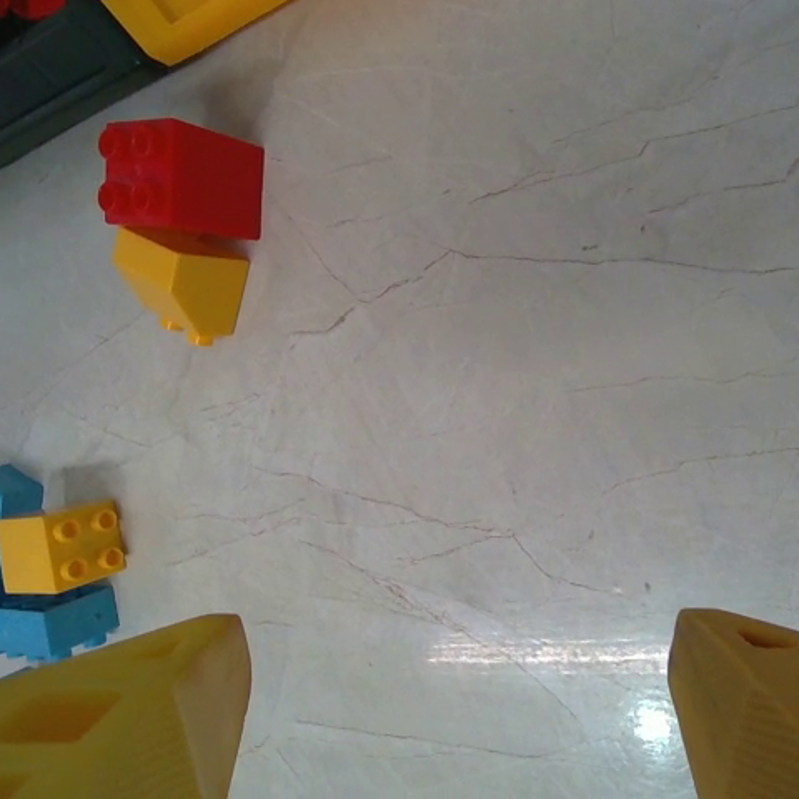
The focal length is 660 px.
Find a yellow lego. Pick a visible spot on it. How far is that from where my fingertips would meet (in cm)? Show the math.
Where the fingertips would meet: pixel (457, 648), depth: about 9.3 cm
Yellow lego: pixel (52, 553), depth: about 25.9 cm
Ahead = object depth - fingertip depth = 25.9 - 9.3 = 16.6 cm
Right of the fingertips: about -15.9 cm
Down from the fingertips: about 2.6 cm
Straight-line distance = sqrt(ahead^2 + right^2 + down^2) = sqrt(16.6^2 + (-15.9)^2 + 2.6^2) = 23.1 cm
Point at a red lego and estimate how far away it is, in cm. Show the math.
Pixel: (178, 175)
Edge pixels: (175, 228), (187, 124)
Span in the image = sqrt((187 - 175)^2 + (228 - 124)^2) = 105 px
Physical span: about 3.2 cm
Depth = focal length * physical span / span in the image = 660 * 3.2 / 105 = 20.1 cm
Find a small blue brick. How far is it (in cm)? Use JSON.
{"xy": [34, 628], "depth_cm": 27.0}
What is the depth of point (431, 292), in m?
0.20
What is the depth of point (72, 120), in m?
0.24
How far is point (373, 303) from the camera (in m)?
0.21
